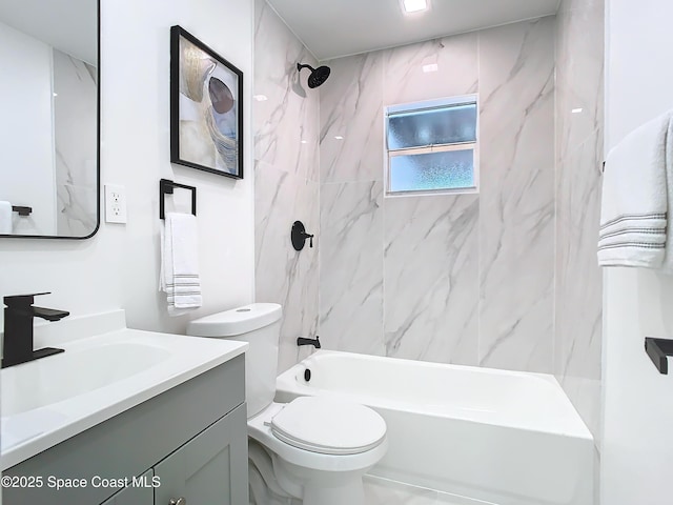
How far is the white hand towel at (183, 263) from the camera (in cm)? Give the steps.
Endpoints: (175, 212), (182, 314)
Physical span ≈ 37.5 cm
Span in pixels = √((182 - 175)² + (314 - 212)²) = 102 px
Focal length ≈ 350 px
Depth = focal length · physical span / span in pixels = 350 · 37.5 / 102 = 128.7 cm
